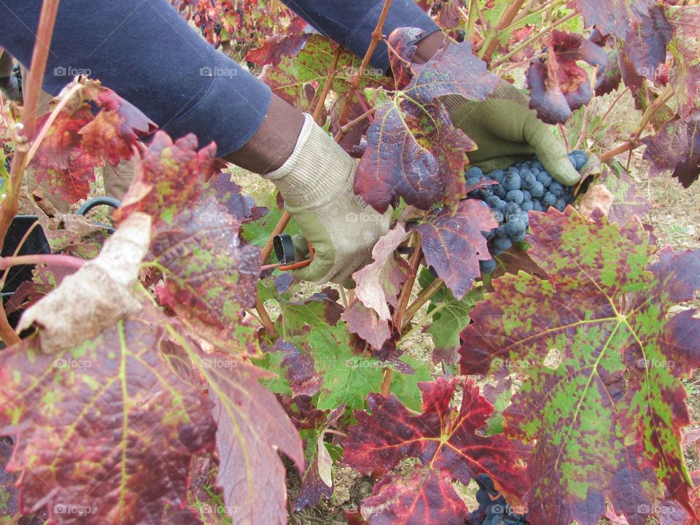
Give me the range from the camera to the beige knit glove seen at (327, 206).
A) 87.5 cm B) 172.2 cm
A)

Give me the range from the camera to the bunch of dark purple grapes seen at (518, 199).
A) 82.0 cm B) 153.2 cm
A)

Give me the range from the camera to the pruning shears.
A) 88.0 cm B) 29.1 cm C) 50.6 cm
A)

Give me the range from the camera to the glove cuff seen at (313, 168).
A) 18.4 cm B) 39.8 cm C) 86.1 cm
C)

Width of the beige knit glove seen at (327, 206) please.
A) 2.5 cm B) 10.2 cm C) 5.1 cm
B)

How much is the width of the pruning shears?
A) 17.6 cm B) 2.4 cm C) 4.7 cm D) 9.1 cm
C)

